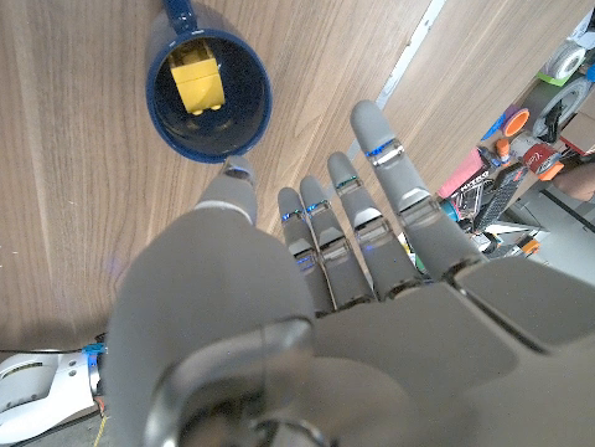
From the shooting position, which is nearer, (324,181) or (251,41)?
(251,41)

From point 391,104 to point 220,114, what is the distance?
25.1 centimetres

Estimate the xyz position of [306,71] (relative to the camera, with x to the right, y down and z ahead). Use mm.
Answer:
(10, -151, 307)

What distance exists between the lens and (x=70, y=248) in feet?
1.09

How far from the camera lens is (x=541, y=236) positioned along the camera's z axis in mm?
1698

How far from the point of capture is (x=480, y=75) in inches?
16.21

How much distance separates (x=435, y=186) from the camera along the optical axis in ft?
1.84

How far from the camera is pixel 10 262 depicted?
1.025 ft

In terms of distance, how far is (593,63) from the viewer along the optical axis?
2.075 ft

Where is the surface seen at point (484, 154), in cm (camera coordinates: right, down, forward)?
(48.8, -16.4, 73.9)

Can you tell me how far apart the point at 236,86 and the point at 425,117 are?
317 millimetres

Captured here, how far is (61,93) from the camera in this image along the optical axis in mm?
235

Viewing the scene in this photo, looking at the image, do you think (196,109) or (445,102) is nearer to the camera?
(196,109)

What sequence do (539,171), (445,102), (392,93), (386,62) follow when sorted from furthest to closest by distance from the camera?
(539,171), (445,102), (392,93), (386,62)

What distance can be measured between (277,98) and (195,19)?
0.493 feet

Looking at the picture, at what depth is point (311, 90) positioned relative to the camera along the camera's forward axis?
1.061ft

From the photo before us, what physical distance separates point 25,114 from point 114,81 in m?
0.08
